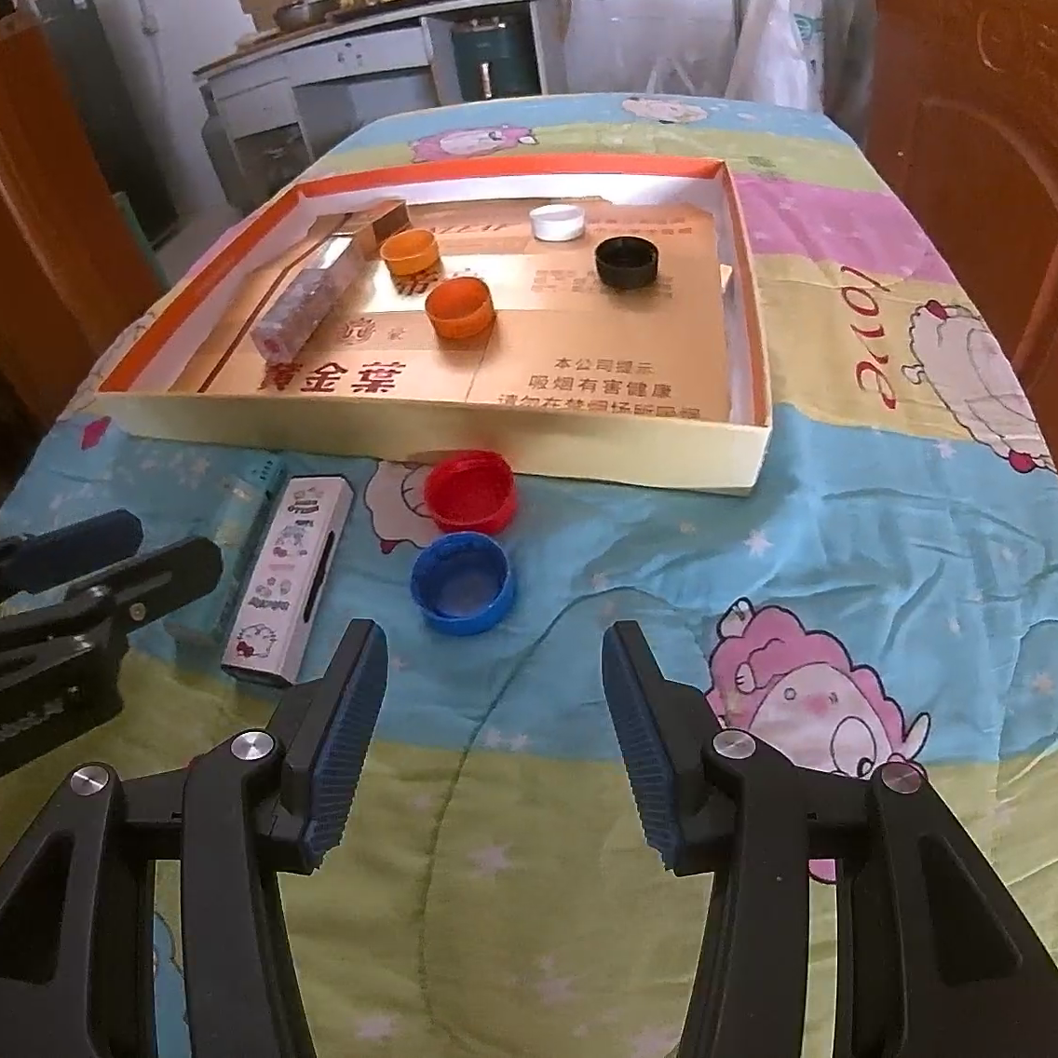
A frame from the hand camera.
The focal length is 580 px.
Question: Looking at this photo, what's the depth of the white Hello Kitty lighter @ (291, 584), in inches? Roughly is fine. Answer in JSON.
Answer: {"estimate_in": 7}

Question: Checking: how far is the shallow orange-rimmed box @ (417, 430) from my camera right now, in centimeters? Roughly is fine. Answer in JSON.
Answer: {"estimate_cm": 20}

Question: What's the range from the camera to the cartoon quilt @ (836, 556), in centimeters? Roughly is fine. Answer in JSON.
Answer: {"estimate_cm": 16}

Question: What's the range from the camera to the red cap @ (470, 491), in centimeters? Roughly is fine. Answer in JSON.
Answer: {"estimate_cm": 20}

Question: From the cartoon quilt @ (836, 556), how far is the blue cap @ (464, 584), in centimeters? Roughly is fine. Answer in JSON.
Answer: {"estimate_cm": 12}

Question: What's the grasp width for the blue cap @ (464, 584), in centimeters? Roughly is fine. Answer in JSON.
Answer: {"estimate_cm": 3}

